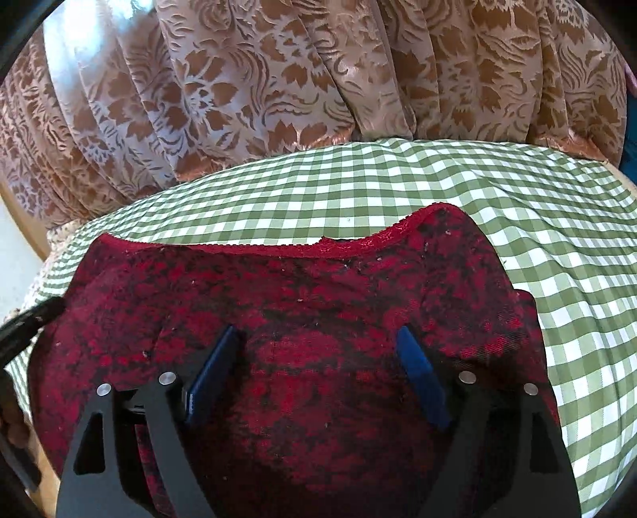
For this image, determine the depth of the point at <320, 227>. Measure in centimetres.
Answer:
23.9 cm
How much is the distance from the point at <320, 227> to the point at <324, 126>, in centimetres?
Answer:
24.1 cm
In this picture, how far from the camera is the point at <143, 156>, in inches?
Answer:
14.9 in
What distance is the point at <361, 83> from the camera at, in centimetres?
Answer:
26.5 cm
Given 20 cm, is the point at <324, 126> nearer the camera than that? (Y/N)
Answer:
N
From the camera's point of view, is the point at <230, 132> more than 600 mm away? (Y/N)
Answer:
N
